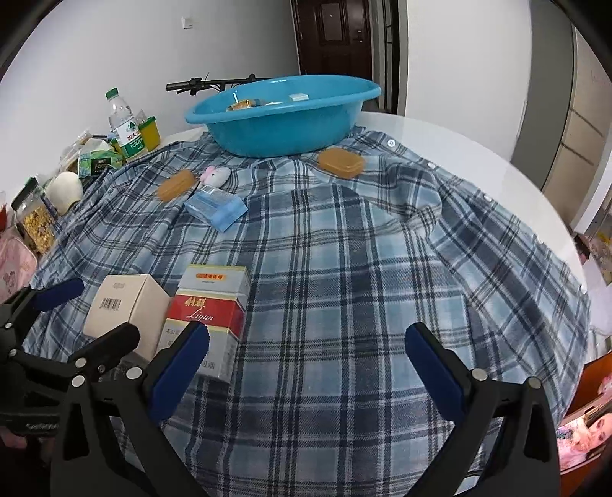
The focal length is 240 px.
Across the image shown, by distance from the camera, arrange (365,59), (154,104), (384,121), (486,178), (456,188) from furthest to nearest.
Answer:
(365,59)
(154,104)
(384,121)
(486,178)
(456,188)

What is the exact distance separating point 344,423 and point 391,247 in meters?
0.14

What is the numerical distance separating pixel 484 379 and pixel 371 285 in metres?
0.12

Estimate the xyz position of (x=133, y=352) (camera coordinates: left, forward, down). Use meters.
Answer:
(0.115, 0.117, 0.065)

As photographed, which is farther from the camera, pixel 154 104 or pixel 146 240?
pixel 154 104

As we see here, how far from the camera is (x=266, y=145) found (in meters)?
0.31

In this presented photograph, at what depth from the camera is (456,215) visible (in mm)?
205

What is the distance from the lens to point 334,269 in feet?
0.64

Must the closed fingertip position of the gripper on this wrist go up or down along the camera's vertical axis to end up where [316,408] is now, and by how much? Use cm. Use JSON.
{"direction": "down", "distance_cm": 6.0}

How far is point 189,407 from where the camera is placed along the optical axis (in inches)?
5.10

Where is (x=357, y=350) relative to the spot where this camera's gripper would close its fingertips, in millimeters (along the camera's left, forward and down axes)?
(-35, 20, 28)

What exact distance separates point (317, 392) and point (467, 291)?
0.15 m

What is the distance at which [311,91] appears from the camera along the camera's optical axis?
441mm

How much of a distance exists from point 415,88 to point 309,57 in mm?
2938

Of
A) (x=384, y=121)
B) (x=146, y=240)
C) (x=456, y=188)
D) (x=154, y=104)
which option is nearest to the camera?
(x=146, y=240)

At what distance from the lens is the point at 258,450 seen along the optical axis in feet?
0.36

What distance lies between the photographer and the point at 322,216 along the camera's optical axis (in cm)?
22.9

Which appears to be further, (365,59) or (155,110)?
(365,59)

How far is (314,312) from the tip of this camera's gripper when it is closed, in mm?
44

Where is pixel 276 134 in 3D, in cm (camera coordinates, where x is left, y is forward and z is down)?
(3.8, 28.5, -16.3)

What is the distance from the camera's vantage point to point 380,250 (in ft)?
0.62

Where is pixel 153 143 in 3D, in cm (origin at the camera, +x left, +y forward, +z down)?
(42.0, 50.2, -31.3)

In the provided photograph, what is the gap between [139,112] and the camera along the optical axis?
1.418 ft

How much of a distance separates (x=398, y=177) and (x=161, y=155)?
42.2cm

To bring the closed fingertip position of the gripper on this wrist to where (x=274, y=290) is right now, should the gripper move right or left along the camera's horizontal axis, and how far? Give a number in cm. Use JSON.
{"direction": "left", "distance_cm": 2.5}

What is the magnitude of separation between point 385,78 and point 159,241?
3.33 m

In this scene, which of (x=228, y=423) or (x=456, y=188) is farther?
(x=456, y=188)
